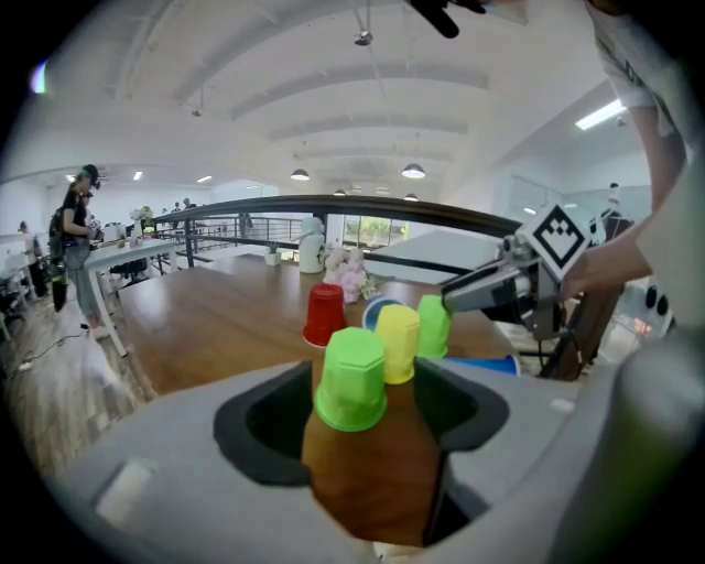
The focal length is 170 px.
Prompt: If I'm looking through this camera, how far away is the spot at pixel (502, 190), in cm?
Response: 220.0 centimeters.

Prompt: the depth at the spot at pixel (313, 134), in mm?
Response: 3525 millimeters.

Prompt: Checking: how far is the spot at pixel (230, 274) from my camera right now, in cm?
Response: 45.1 centimeters.

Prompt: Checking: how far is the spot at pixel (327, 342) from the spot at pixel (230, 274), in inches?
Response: 17.4 inches.

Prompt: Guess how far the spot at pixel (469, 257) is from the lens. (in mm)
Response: 1875 millimeters.

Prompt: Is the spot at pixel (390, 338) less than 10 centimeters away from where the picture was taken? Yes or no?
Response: No.

